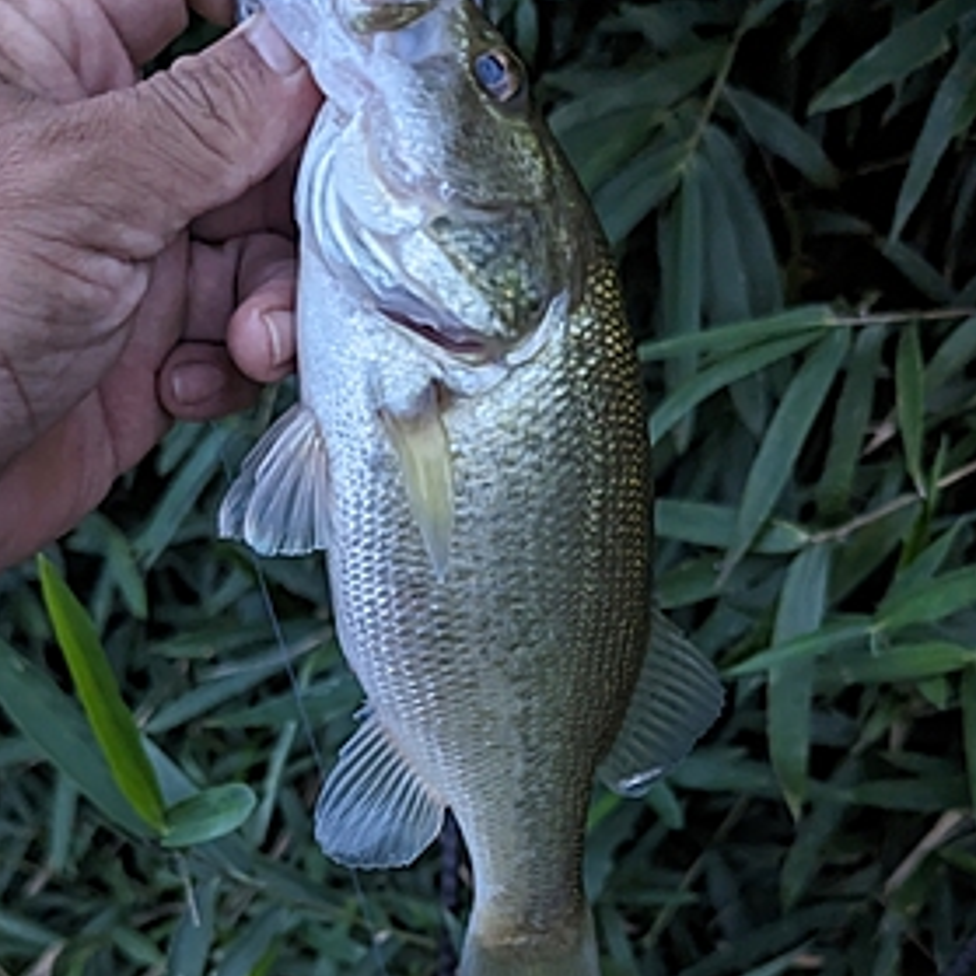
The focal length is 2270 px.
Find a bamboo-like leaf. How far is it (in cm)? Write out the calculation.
Position in the image: (103, 697)
Edges: (40, 557), (159, 827)
Apparent size = √((159 - 40)² + (827 - 557)²) = 295 px
True size ≈ 8.5 cm
Distance from the camera = focal length · true size / apparent size = 2270 · 8.5 / 295 = 65.4 cm
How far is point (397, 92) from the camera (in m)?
0.57
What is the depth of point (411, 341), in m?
0.57
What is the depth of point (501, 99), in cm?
57.6
